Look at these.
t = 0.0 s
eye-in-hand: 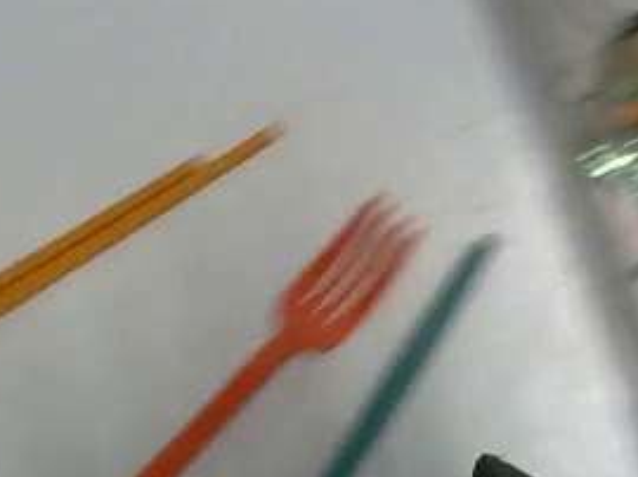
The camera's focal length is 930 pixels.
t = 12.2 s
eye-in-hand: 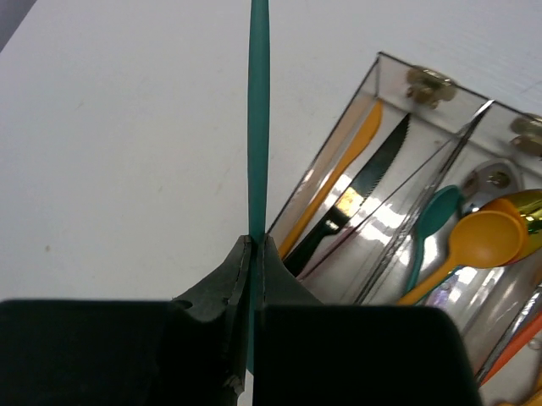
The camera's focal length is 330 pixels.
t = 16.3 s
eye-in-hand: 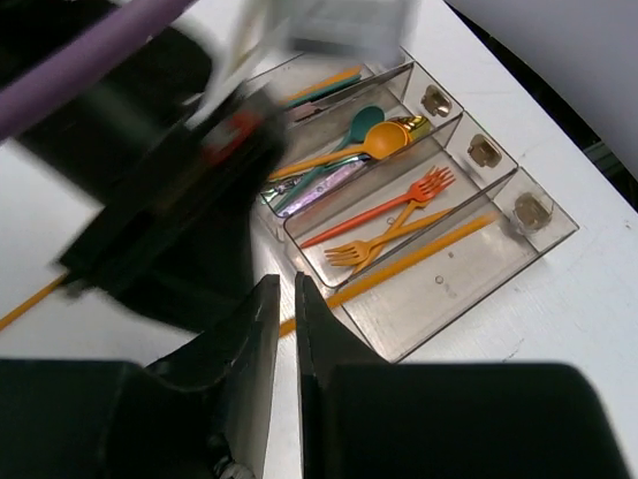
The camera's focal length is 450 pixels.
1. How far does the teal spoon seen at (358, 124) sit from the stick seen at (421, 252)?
15.6 cm
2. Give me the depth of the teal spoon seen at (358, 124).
49.9 cm
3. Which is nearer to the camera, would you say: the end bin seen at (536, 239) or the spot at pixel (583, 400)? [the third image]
the spot at pixel (583, 400)
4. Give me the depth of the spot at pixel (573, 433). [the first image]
25.7 cm
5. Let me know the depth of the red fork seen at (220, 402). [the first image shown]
27.1 cm
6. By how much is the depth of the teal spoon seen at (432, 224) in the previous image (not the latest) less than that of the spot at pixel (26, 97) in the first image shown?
5.5 cm
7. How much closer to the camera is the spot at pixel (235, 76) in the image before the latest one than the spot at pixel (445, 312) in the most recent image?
11.3 cm
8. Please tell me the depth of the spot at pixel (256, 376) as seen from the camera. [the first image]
27.0 cm
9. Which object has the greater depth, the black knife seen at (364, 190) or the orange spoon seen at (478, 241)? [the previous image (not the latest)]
the black knife
